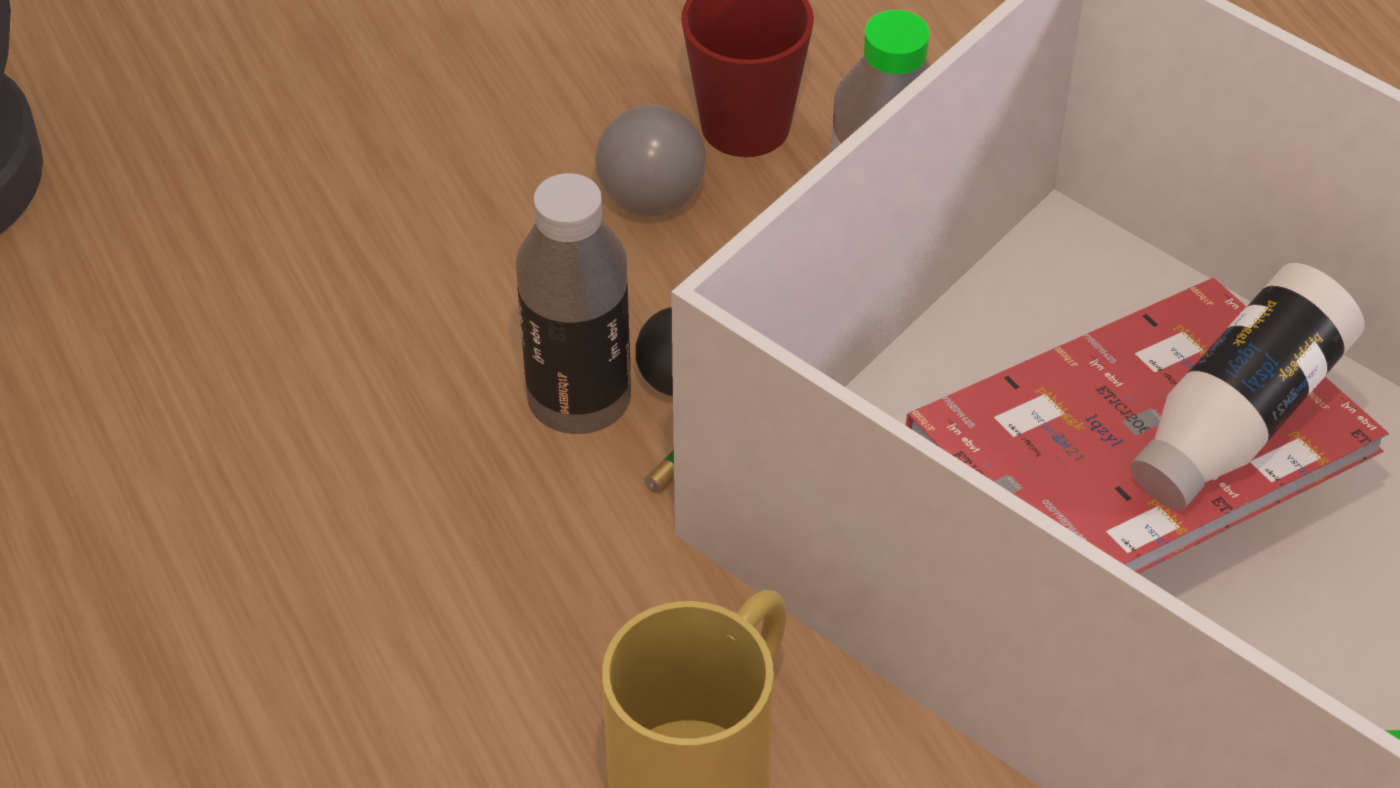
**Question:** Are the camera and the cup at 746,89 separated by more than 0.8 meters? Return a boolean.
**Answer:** True

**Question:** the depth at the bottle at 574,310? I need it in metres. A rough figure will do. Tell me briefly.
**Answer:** About 1.2 meters from the camera.

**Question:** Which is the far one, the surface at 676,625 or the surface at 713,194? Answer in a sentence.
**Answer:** It would be the surface at 713,194.

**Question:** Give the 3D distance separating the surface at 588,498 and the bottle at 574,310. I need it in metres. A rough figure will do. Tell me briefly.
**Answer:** Roughly 0.1 meters.

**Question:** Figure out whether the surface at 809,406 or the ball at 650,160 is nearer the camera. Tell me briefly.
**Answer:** The surface at 809,406, I think.

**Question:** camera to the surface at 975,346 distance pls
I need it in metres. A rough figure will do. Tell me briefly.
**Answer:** 1.3 meters, roughly.

